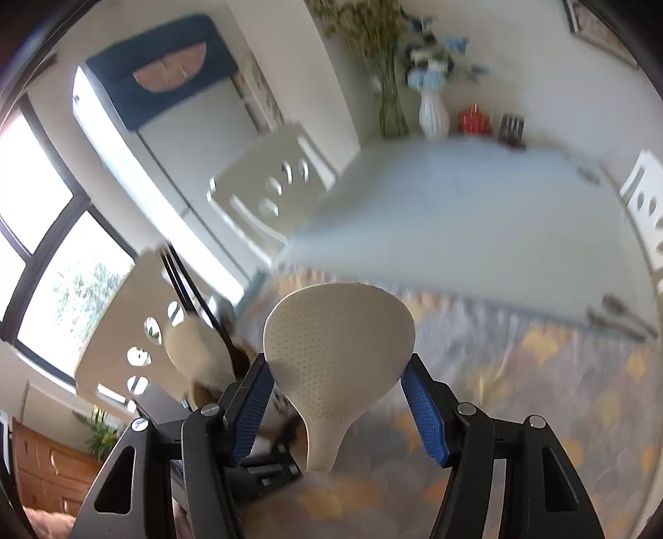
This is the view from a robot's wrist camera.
What's the camera-distance offset of the patterned tablecloth at 517,373 beyond point 281,343? No need to be exact. Answer in a sentence.
=> The patterned tablecloth at 517,373 is farther by 13cm.
What's the depth to the holder at 207,386? No need to be exact. Tell me briefly.
=> About 23cm.
how far behind point 475,206, depth-wise, is point 241,244? No need to be exact. Tell me briefly.
=> 66cm behind.
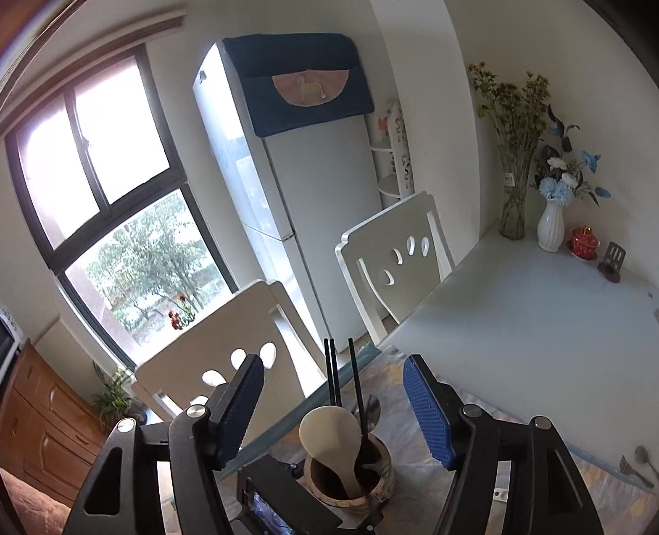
What's the depth to the fridge at 303,197? No need to be exact. Tell me briefly.
=> About 94cm.
how far behind point 467,379, depth-wise, is point 424,251? No need to be exact. Tell me briefly.
=> 33cm behind.
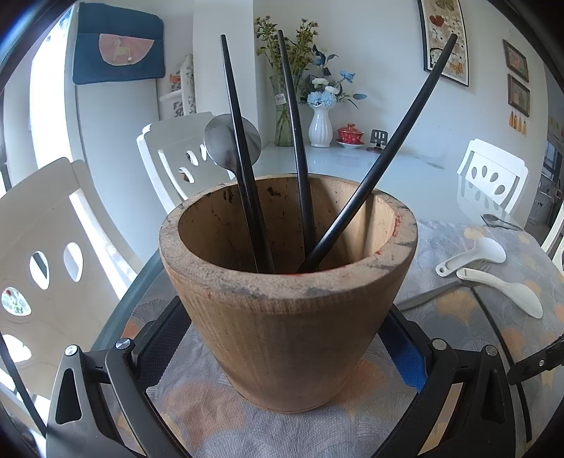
What's the depth to the wooden utensil holder at 288,298? No need to be exact. Tell me briefly.
=> About 4cm.
